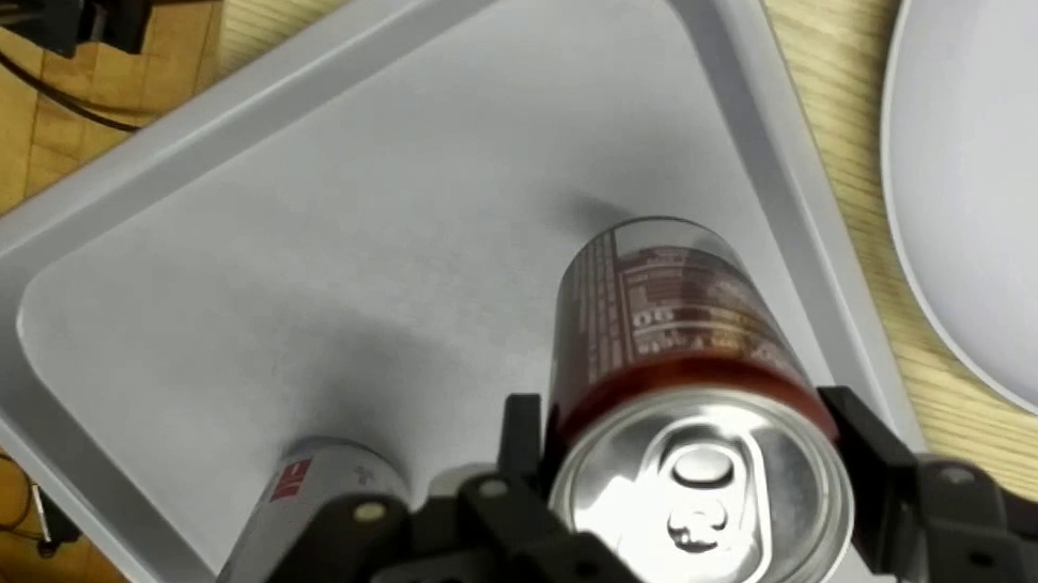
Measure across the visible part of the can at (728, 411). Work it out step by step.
Real span ≈ 5.0 cm
Edge pixels: (550, 411), (827, 411)
Apparent span = 827 − 550 = 277 px
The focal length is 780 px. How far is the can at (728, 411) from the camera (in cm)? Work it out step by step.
Distance = focal length × real span ÷ apparent span = 780 × 5.0 ÷ 277 = 14.1 cm
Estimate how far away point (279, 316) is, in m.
0.284
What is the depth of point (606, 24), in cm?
23.9
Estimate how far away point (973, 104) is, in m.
0.247
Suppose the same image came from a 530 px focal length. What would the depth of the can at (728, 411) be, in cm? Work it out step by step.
Distance = focal length × real span ÷ apparent span = 530 × 5.0 ÷ 277 = 9.6 cm
